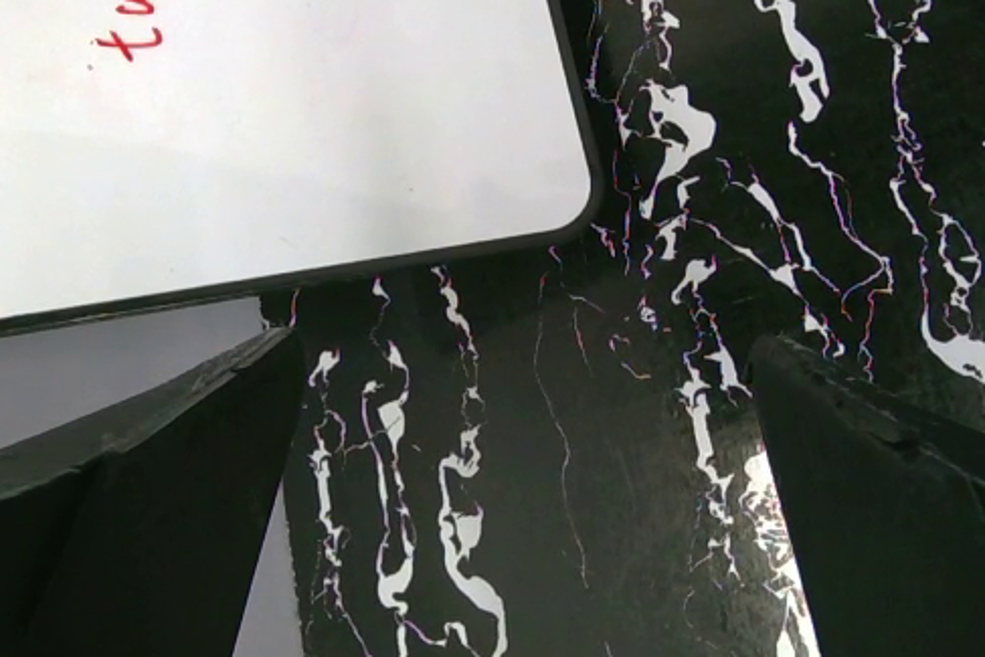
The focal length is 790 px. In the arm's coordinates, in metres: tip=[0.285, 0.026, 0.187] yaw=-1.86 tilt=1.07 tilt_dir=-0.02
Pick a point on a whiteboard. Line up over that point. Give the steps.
Whiteboard: pixel (352, 98)
Going straight down, the gripper lands at: (728, 357)
Offset right in the picture ≈ -0.121 m
Offset up in the picture ≈ 0.095 m
Picture right, in the arm's axes = (cos(yaw), sin(yaw)) = (cos(-1.86), sin(-1.86)) = (-0.285, -0.958)
Picture up, in the arm's axes = (-sin(yaw), cos(yaw)) = (0.958, -0.285)
Move = offset right · picture right + offset up · picture up = -0.121 · (-0.285, -0.958) + 0.095 · (0.958, -0.285) = (0.125, 0.089) m
New position = tip + move = (0.285, 0.026) + (0.125, 0.089) = (0.410, 0.115) m
Distance to move = √(0.125² + 0.089²) = 0.153 m
Lined up to begin with (within 0.02 m)? 0.153 ≥ 0.02, so no
